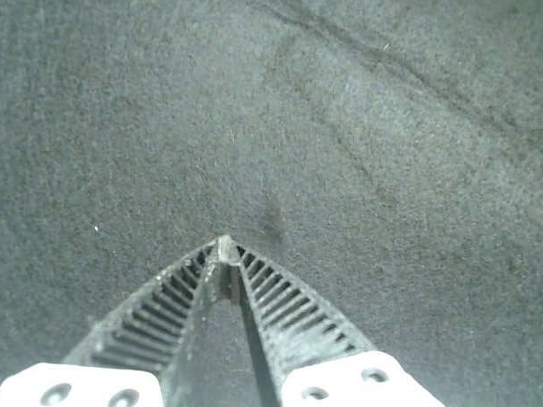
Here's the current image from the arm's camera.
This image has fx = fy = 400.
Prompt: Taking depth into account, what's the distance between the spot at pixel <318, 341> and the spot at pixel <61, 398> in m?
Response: 0.050 m

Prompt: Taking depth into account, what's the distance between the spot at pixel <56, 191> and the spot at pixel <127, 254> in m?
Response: 0.034 m

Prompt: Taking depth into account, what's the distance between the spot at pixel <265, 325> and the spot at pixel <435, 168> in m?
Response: 0.103 m

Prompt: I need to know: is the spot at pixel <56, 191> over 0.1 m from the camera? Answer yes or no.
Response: yes

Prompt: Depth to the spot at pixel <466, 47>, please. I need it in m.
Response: 0.172 m

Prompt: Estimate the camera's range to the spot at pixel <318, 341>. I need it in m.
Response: 0.089 m

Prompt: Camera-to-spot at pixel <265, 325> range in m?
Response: 0.094 m

